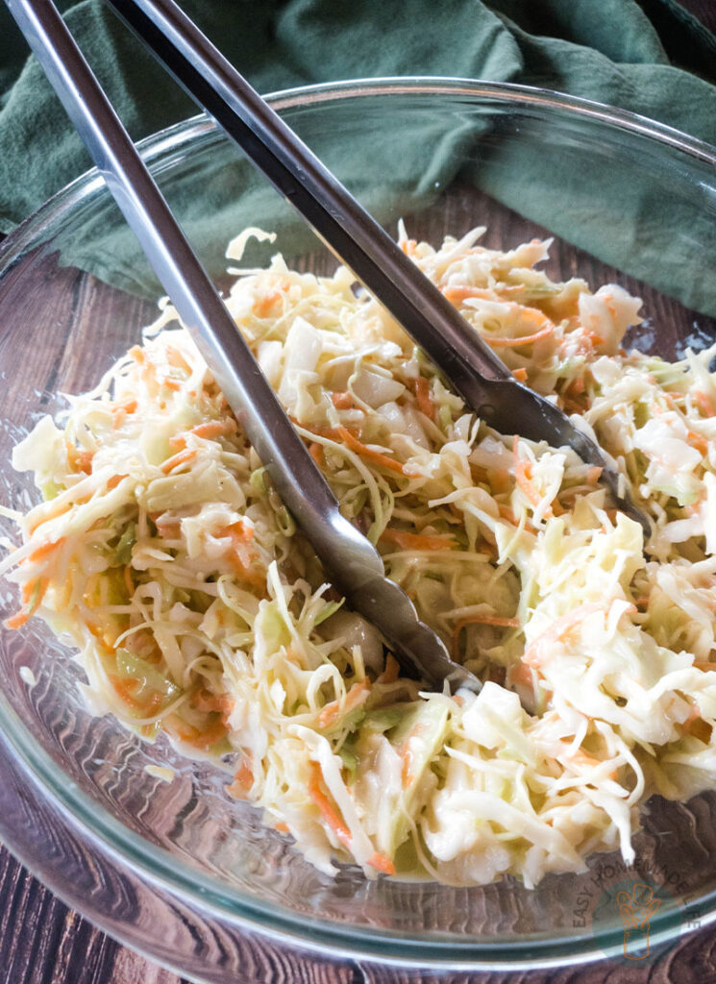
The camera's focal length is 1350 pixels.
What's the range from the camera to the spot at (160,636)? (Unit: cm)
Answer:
44.0 cm
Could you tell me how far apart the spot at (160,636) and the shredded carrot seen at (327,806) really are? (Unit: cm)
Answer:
7.9 cm
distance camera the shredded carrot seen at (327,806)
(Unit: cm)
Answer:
41.4 cm
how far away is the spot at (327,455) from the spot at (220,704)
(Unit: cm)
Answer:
9.4 cm
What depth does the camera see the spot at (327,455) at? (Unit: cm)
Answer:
47.2 cm
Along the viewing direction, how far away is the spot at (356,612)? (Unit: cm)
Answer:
46.2 cm
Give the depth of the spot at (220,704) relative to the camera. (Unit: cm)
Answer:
44.3 cm
